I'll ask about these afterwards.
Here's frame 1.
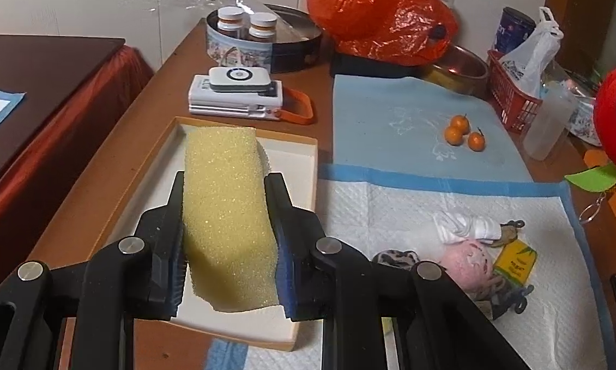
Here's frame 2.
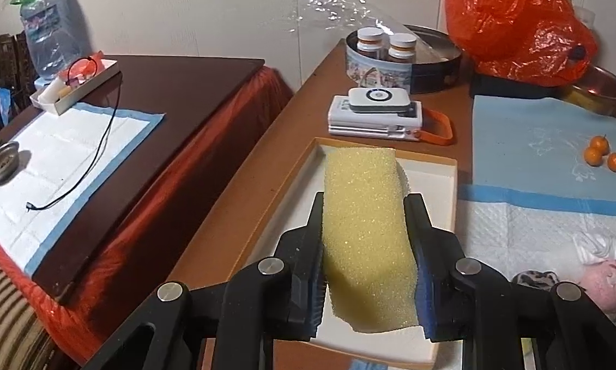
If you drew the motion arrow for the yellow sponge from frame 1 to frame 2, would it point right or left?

Right.

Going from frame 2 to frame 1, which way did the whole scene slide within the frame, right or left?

Left.

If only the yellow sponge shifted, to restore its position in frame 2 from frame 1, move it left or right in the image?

Right.

